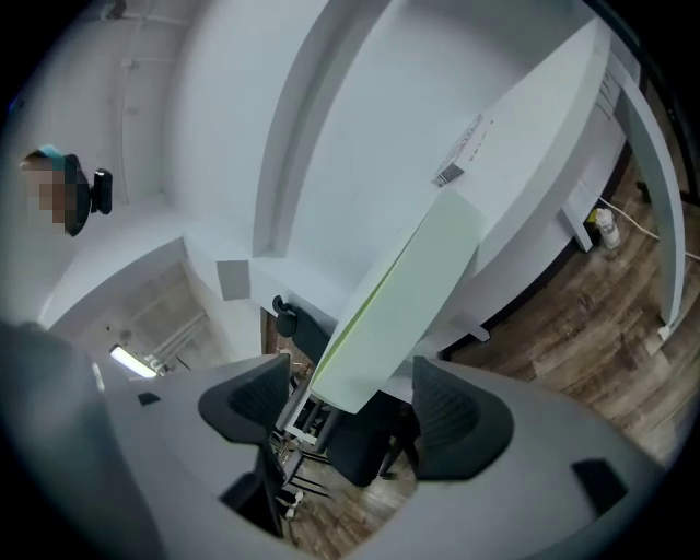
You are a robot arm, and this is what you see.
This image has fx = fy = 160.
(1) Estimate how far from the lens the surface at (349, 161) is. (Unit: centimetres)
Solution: 64.9cm
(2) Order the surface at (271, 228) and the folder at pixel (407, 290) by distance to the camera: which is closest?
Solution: the folder at pixel (407, 290)
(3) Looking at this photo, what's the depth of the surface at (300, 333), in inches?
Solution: 35.5in
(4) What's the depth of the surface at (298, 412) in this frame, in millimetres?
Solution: 948mm
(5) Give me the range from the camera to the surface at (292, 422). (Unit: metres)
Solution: 0.881m
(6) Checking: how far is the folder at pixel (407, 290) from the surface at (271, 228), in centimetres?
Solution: 107.2cm
